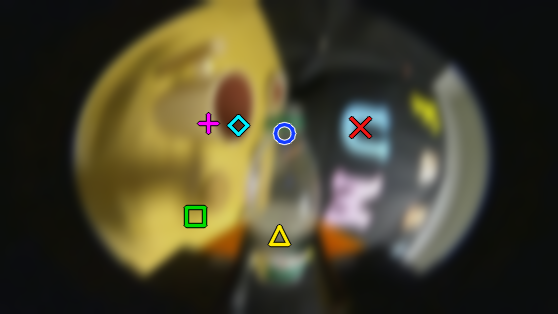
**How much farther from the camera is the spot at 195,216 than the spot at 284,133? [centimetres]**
about 10.1 cm

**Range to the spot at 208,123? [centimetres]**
about 7.1 cm

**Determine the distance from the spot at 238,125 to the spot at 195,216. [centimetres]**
about 20.1 cm

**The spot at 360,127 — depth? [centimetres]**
about 63.9 cm

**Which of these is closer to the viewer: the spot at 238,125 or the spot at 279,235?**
the spot at 279,235

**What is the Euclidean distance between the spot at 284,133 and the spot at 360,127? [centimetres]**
about 69.9 cm

